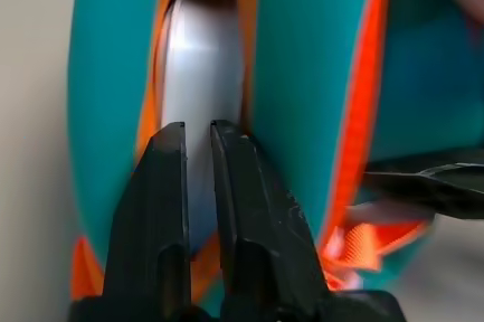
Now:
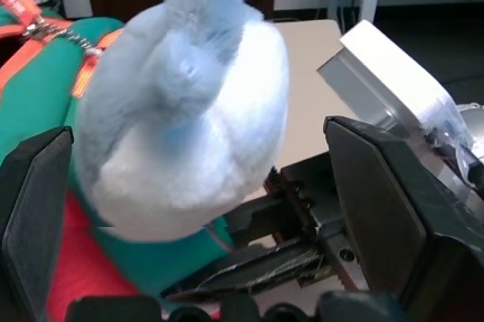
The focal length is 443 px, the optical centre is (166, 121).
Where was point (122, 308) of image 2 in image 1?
on the gripper
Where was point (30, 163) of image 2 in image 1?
on the gripper
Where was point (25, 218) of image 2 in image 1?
on the gripper
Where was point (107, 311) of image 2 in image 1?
on the gripper
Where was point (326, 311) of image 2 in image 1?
on the gripper
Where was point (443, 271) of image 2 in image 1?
on the gripper
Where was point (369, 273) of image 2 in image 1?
on the gripper
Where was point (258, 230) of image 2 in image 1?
out of view
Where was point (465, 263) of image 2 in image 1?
on the gripper
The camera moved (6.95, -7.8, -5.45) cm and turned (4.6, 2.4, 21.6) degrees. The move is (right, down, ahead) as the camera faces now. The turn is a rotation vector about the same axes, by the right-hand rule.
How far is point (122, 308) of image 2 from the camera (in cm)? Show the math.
Same point in image 1: it moves with the camera, so can't triangulate
Depth by eye ≈ 6.6 cm
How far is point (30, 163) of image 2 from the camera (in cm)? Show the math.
Same point in image 1: it moves with the camera, so can't triangulate
Depth by eye ≈ 9.6 cm
